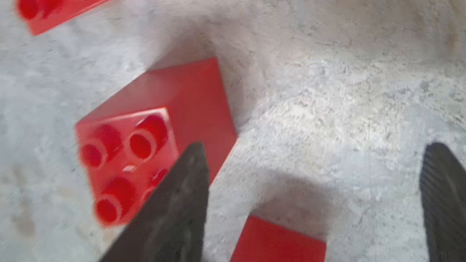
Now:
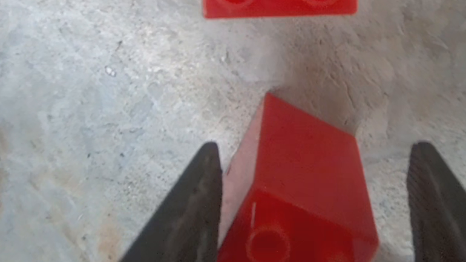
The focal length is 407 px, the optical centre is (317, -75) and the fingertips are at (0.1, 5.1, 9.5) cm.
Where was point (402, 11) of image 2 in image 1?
out of view
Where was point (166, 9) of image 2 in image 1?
[82, 46]
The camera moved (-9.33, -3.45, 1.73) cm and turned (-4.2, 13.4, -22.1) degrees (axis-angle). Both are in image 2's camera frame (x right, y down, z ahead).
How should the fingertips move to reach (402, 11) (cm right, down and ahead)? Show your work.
Match in image 1: out of view, so can't triangulate
Depth ≈ 12.4 cm
Right of the camera = (x − centre x) × depth ÷ focal length = (402 − 317) × 12.4 ÷ 407 = 2.6 cm
Down from the camera = (y − centre y) × depth ÷ focal length = (11 − (-75)) × 12.4 ÷ 407 = 2.6 cm
From the fingertips = (right, down, depth) − fingertips = (2.6, 2.6, 12.4) − (0.1, 5.1, 9.5) = (2.5, -2.5, 2.9) cm
Would the fingertips close on that exact spot? no
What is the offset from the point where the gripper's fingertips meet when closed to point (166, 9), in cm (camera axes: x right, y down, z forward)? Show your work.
Match in image 1: (82, 46)
Lens distortion: small
Corrected for the turn = (82, 46) rotated by (4.2, -13.4, 22.1) degrees = (-92, -99)
Parallax in x = -92 − 166 = -258 px
Pixels from centre = -92 − 317 = -409 px
Depth = (focal length × move right − pixels from centre × move ahead) ÷ parallax = (407 × (-9.33) − (-409) × 1.73) ÷ (-258) = (-3797.31 − (-707.57)) ÷ (-258) = -3089.74 ÷ (-258) = 12.0 cm
Right of the camera ≈ -4.4 cm
Down from the camera ≈ 2.3 cm
From the fingertips = (right, down, depth) − fingertips = (-4.4, 2.3, 12.0) − (0.1, 5.1, 9.5) = (-4.5, -2.8, 2.5) cm
Would the fingertips close on that exact spot? no
